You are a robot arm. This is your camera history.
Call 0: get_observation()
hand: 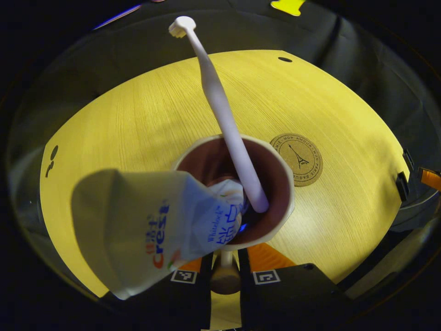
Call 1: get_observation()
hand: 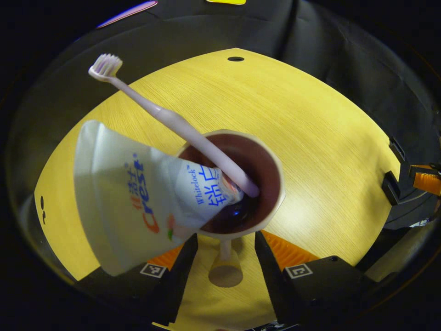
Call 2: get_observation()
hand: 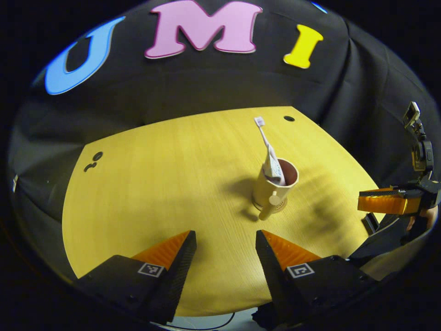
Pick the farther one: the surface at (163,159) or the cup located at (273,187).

surface at (163,159)

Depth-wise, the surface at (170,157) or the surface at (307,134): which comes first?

surface at (170,157)

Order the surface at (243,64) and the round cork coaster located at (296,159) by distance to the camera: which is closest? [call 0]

round cork coaster located at (296,159)

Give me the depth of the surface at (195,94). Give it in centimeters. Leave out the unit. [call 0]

26.4

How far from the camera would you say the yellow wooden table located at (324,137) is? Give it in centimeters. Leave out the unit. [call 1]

21.8

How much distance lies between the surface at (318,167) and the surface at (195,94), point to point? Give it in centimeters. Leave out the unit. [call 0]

27.3

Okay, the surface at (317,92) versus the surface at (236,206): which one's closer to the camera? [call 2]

surface at (236,206)

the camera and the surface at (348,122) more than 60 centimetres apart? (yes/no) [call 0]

No.

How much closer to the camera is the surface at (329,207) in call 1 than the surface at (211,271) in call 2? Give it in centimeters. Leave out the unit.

4.9

